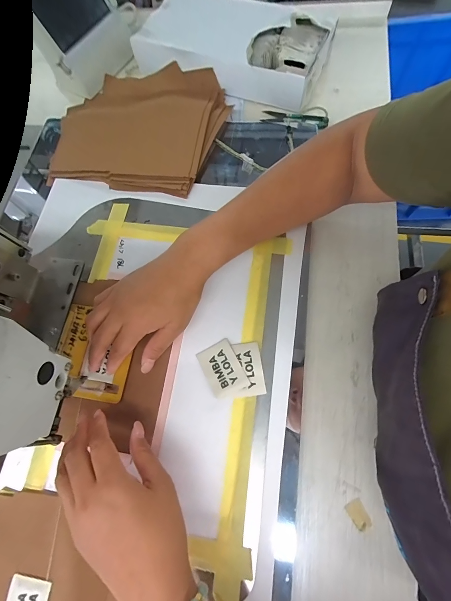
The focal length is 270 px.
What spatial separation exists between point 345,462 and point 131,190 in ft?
1.444

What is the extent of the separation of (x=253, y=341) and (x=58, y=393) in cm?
19.6

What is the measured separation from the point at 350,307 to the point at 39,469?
402 mm

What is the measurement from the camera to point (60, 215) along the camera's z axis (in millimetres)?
400

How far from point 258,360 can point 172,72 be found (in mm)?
509

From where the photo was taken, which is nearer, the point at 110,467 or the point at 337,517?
the point at 110,467

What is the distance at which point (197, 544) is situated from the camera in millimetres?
260

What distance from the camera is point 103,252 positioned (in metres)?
0.374

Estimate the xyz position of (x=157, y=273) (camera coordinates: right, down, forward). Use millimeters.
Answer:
(-71, -28, 283)

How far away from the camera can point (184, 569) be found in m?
0.208

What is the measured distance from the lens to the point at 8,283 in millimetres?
316

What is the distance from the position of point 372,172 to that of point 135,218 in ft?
0.980

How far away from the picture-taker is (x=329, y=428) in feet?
0.976

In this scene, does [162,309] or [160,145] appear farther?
[160,145]

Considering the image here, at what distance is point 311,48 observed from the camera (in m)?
0.429

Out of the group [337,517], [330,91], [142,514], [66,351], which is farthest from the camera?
[330,91]

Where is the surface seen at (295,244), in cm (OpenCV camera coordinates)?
(9.0, -7.2, 35.1)

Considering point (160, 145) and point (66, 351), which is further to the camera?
point (160, 145)

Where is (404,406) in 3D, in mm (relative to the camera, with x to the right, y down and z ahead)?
(123, 73, 187)

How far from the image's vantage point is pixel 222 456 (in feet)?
0.933

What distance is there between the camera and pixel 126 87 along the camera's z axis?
0.507m

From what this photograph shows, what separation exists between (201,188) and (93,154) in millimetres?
204

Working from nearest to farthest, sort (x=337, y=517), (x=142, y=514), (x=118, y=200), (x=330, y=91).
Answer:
(x=142, y=514), (x=337, y=517), (x=118, y=200), (x=330, y=91)
